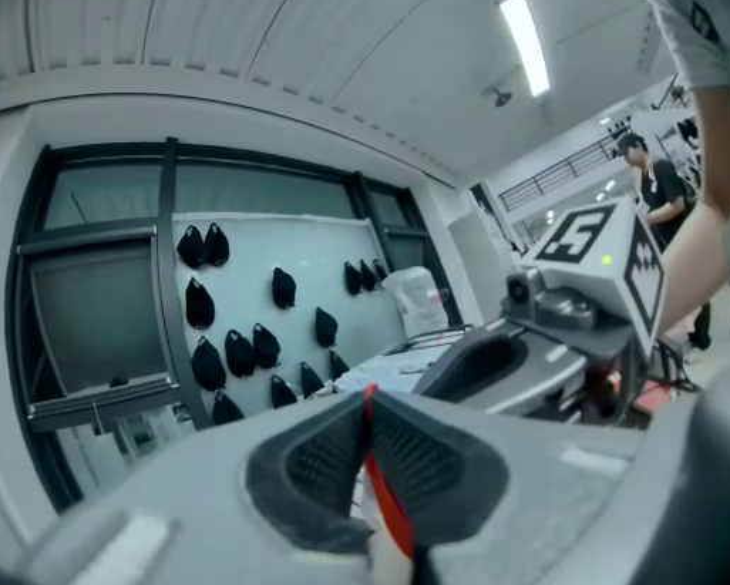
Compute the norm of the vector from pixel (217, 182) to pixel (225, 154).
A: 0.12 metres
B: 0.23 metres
B
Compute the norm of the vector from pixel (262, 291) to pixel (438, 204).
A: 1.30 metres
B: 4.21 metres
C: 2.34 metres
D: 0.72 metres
C
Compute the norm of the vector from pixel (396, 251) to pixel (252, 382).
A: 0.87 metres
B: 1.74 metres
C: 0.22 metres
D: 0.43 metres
B
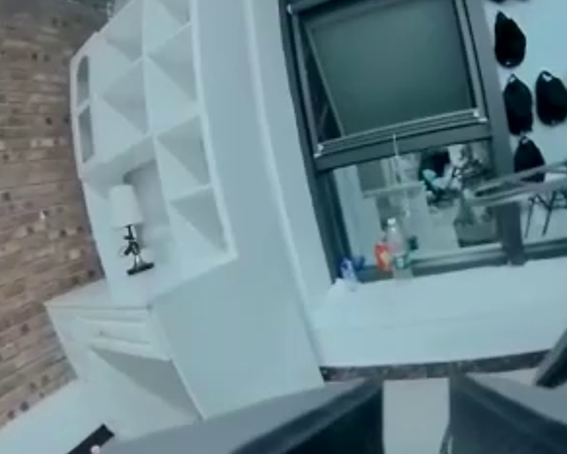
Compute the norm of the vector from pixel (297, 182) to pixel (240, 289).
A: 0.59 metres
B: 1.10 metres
A
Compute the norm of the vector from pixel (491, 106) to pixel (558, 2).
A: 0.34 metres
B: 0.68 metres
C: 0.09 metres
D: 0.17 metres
B
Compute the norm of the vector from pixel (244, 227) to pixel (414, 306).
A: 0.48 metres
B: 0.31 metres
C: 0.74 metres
C
